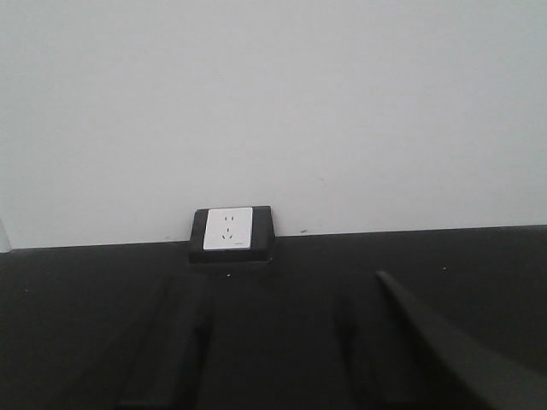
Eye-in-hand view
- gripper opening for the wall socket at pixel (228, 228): 87 mm
